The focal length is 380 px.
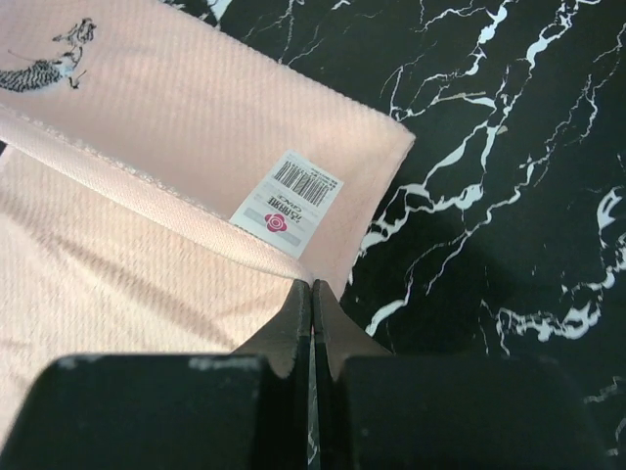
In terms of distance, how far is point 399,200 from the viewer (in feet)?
0.836

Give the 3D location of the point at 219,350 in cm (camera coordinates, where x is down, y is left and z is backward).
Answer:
(7.5, 6.6, -25.8)

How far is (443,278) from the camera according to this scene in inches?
9.88

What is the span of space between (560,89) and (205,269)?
266 millimetres

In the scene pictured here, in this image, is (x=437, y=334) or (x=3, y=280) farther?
(x=3, y=280)

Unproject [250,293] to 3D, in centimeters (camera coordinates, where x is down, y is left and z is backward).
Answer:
(3.6, 4.5, -25.9)

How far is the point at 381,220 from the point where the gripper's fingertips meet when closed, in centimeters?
12.0

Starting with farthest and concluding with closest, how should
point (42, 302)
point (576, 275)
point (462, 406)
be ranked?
point (42, 302), point (576, 275), point (462, 406)

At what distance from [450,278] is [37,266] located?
0.940ft

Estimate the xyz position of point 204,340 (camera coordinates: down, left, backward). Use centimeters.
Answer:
(6.9, 7.6, -26.0)

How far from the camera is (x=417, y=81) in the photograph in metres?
0.257

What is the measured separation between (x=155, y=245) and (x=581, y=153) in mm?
292

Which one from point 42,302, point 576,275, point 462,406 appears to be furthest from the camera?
point 42,302

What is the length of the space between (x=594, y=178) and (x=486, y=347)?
0.428 feet

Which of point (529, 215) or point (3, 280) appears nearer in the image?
point (529, 215)

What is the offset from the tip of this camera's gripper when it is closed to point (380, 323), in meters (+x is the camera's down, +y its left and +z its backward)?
(0.036, -0.043, -0.103)

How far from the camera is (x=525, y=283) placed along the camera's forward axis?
0.248 metres

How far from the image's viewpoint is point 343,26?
0.860 feet

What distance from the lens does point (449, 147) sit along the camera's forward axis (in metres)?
0.254

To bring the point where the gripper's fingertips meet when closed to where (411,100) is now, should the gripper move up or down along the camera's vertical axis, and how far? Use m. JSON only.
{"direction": "up", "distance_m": 0.113}

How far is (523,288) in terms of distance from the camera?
247 millimetres

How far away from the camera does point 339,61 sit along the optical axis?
0.261 metres

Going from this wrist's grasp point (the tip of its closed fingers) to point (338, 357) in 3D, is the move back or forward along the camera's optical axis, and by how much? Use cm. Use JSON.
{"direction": "back", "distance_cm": 7.3}

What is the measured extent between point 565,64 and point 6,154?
395 mm

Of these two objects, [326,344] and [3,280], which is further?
[3,280]

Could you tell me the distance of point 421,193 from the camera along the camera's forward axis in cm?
25.4

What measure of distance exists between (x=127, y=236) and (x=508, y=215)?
0.258m
